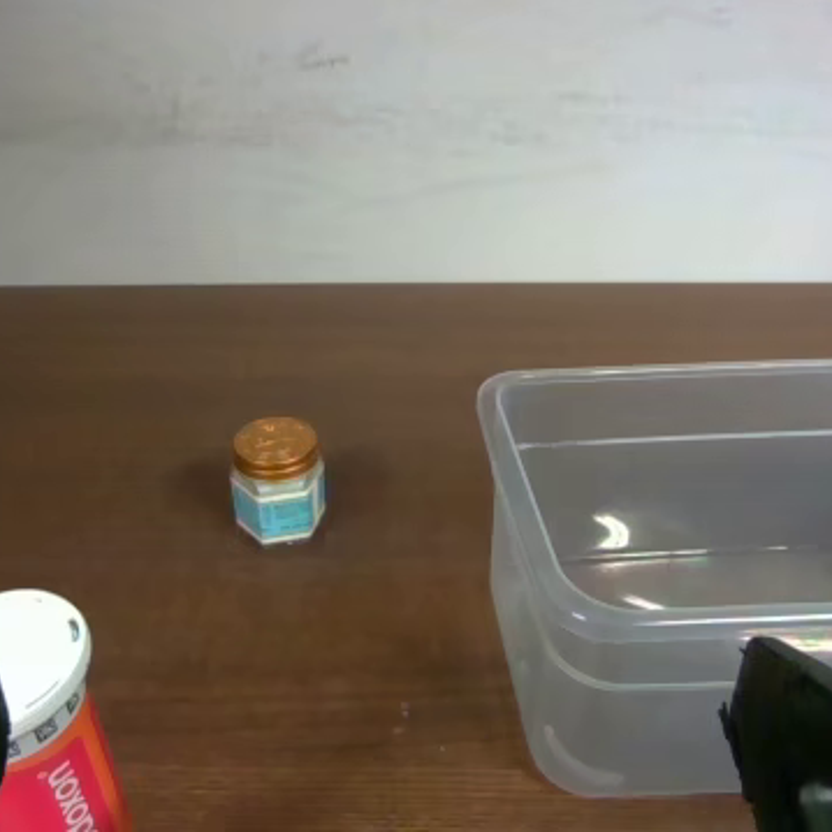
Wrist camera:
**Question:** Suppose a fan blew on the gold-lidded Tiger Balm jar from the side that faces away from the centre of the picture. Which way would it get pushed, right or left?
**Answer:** Right.

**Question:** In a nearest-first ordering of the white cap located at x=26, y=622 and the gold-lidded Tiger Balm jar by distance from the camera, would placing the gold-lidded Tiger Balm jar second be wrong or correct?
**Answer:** Correct.

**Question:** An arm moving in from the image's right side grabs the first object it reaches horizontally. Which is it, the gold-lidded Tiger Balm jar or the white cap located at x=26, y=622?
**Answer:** The gold-lidded Tiger Balm jar.

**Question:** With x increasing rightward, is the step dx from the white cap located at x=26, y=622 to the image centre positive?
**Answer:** Yes.

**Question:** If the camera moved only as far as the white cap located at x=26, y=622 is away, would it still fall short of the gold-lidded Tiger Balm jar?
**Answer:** Yes.

